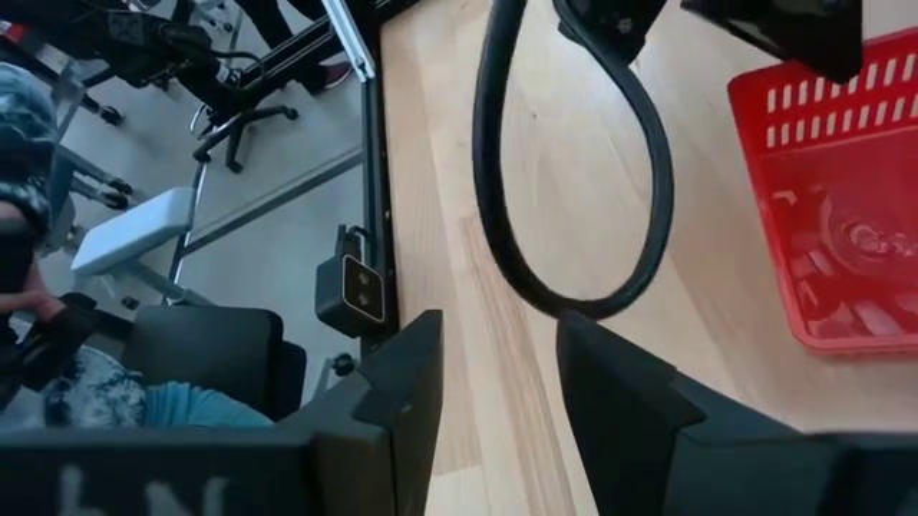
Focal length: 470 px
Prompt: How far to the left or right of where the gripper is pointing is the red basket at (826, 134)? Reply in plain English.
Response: The lateral move that lines the hand up with the red basket at (826, 134) is 19.0 centimetres to the right.

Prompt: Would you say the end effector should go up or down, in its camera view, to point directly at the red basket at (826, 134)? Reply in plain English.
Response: To point right at the red basket at (826, 134), the image-frame shift for the gripper is up.

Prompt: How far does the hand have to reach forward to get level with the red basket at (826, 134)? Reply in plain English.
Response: Along the gripper's pointing direction, the red basket at (826, 134) lies ahead of the fingertips by 16.1 centimetres.

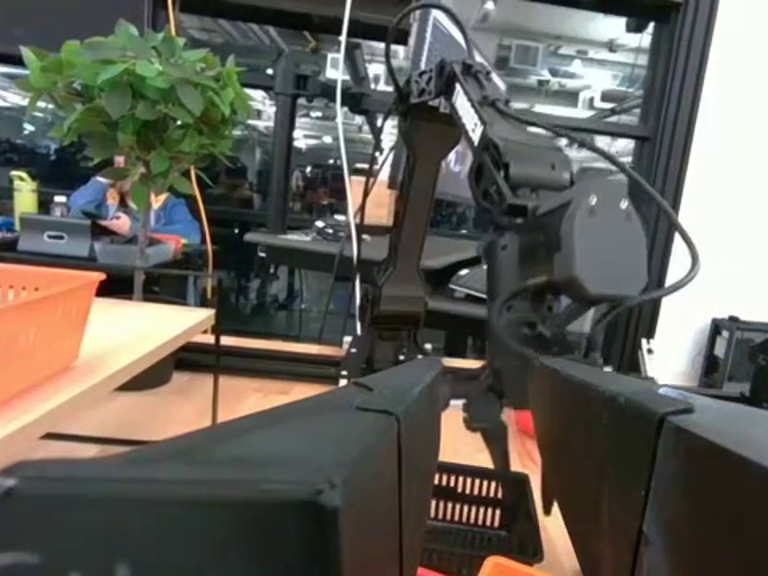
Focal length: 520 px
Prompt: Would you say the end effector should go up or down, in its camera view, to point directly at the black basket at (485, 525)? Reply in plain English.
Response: To point right at the black basket at (485, 525), the image-frame shift for the gripper is down.

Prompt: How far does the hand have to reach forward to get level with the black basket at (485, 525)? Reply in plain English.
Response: Along the gripper's pointing direction, the black basket at (485, 525) lies ahead of the fingertips by 20.2 centimetres.

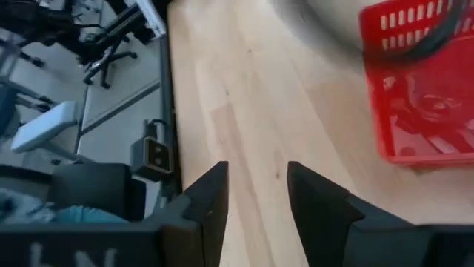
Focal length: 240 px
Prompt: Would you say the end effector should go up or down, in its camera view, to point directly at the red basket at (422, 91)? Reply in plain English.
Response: To point right at the red basket at (422, 91), the image-frame shift for the gripper is up.

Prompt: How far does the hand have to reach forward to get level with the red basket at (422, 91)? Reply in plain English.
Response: Along the gripper's pointing direction, the red basket at (422, 91) lies ahead of the fingertips by 12.2 centimetres.

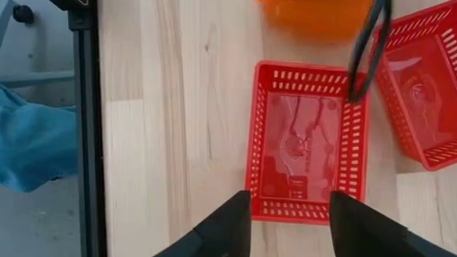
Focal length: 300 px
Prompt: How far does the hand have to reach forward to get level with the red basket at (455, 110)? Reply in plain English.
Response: Along the gripper's pointing direction, the red basket at (455, 110) lies ahead of the fingertips by 24.9 centimetres.

